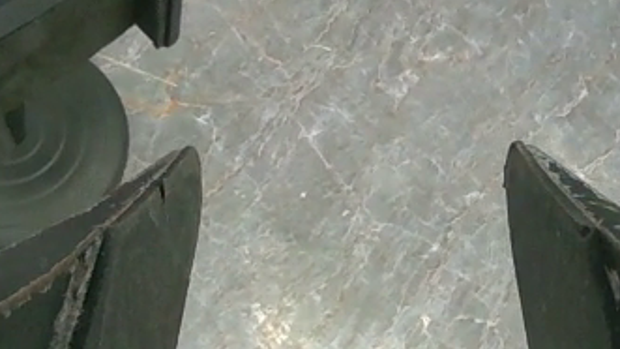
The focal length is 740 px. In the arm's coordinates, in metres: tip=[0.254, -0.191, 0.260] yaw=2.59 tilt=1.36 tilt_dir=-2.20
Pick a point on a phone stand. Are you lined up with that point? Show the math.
Phone stand: at (2, 132)
Spot straight below the gripper: (181, 325)
Offset right in the picture: about -0.075 m
Offset up in the picture: about 0.024 m
Picture right, in the arm's axes = (cos(yaw), sin(yaw)) = (cos(2.59), sin(2.59)) = (-0.852, 0.524)
Picture up, in the arm's axes = (-sin(yaw), cos(yaw)) = (-0.524, -0.852)
Move = offset right * picture right + offset up * picture up = -0.075 * (-0.852, 0.524) + 0.024 * (-0.524, -0.852) = (0.051, -0.060) m
New position = tip + move = (0.254, -0.191) + (0.051, -0.060) = (0.305, -0.251) m
Length of the move = sqrt(0.051^2 + (-0.060)^2) = 0.079 m
Lined up (within 0.02 m)? 0.079 >= 0.02, so no
